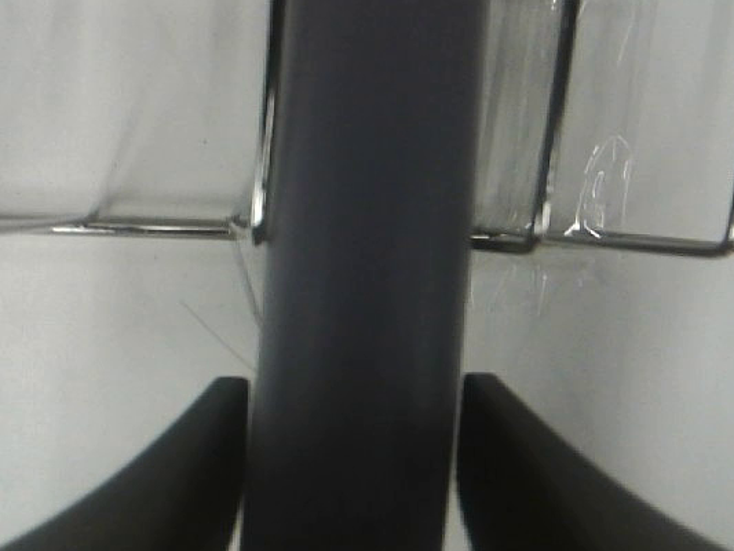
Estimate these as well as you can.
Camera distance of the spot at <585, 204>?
roughly 20.8 centimeters

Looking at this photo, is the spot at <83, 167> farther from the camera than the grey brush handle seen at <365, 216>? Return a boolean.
true

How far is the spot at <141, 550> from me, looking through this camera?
roughly 6.9 centimeters

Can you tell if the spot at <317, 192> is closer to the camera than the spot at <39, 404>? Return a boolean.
true

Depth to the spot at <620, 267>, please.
roughly 21.4 centimeters

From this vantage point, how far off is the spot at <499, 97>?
roughly 19.7 centimeters

